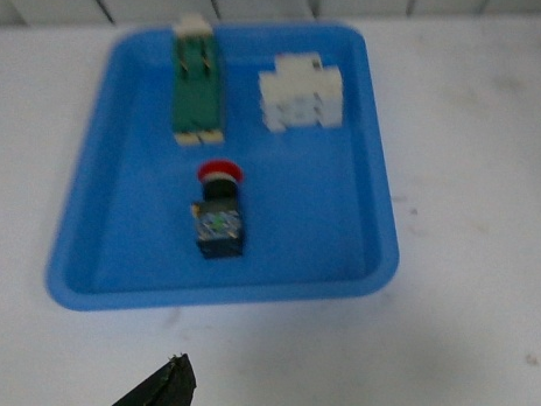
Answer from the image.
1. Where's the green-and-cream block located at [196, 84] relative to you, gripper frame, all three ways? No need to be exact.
0.13 metres to the left, 0.00 metres up, 0.37 metres forward.
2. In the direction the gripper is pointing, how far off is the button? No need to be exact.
Around 0.24 metres.
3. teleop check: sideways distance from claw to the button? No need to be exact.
0.09 metres to the left.
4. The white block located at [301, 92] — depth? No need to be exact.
Around 0.41 metres.
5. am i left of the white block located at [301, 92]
Nope.
